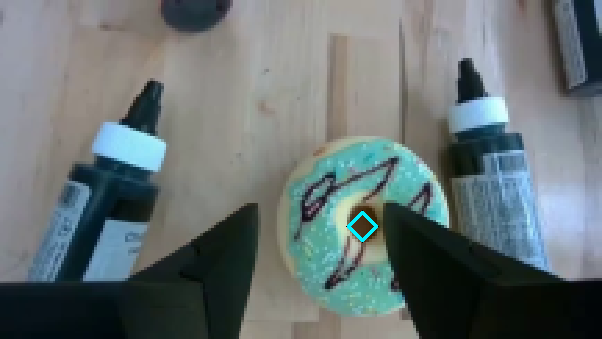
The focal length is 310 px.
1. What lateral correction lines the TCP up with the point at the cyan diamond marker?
right 2.0 cm
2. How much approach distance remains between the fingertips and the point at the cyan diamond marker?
about 3.3 cm
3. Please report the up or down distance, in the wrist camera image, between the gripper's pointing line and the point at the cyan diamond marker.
down 2.3 cm
